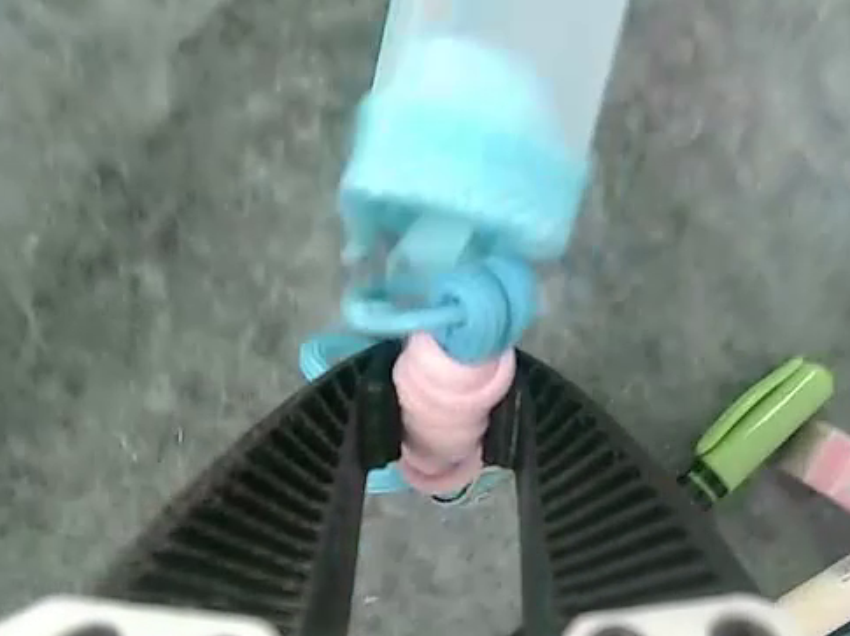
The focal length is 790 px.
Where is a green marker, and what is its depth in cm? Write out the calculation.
Location: (766, 416)
Opposite edges: (732, 404), (776, 449)
Size in the image = sqrt((776 - 732)^2 + (449 - 404)^2) = 63 px
Actual size ≈ 1.5 cm
Depth = focal length * actual size / size in the image = 790 * 1.5 / 63 = 18.8 cm
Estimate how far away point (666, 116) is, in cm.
21.7
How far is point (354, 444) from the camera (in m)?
0.109
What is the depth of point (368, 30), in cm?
20.7
